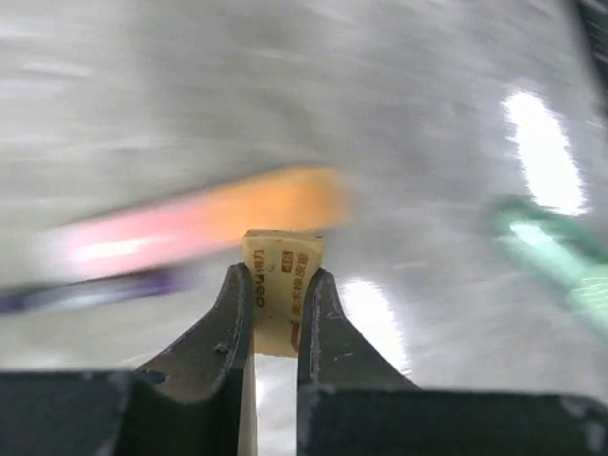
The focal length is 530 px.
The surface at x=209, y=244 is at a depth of 20.2cm.
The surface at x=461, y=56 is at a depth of 18.5cm.
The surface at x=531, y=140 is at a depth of 18.7cm.
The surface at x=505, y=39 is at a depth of 18.1cm.
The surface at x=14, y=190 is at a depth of 22.7cm.
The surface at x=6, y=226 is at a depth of 23.1cm.
